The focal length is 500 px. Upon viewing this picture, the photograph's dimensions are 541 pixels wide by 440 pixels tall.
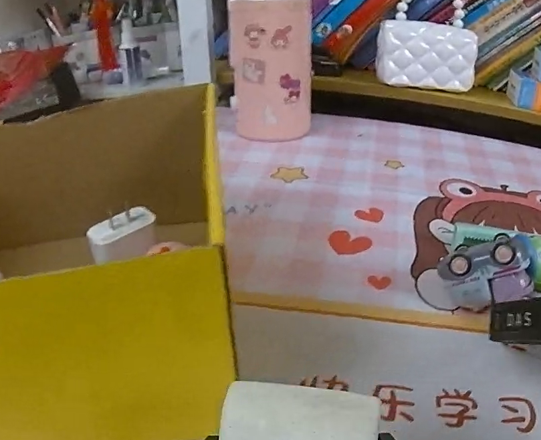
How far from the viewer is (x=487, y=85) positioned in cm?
62.8

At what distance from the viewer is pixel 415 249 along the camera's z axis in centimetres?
37.1

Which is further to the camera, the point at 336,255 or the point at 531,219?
the point at 531,219

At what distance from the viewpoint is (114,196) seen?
14.65 inches

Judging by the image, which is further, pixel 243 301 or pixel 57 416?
pixel 243 301

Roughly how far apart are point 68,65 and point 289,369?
0.638 meters

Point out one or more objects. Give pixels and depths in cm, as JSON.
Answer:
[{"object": "white block", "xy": [299, 439], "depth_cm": 12.7}, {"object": "white charger plug", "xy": [120, 232], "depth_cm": 30.4}, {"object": "open yellow box", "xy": [33, 359], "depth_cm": 18.4}]

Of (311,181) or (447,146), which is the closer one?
(311,181)

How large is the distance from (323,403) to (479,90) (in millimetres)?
591

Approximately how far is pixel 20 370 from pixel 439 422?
0.208 meters

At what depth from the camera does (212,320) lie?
7.42 inches

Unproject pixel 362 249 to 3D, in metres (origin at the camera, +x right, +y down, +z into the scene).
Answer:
(0.068, 0.022, 0.370)

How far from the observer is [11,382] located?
189 millimetres

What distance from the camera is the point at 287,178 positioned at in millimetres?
469

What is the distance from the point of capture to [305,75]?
1.713 ft

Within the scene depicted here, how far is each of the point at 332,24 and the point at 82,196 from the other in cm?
42.9

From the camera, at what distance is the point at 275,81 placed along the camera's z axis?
1.669ft

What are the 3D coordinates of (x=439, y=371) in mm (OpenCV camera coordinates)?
(97, 85, 266)
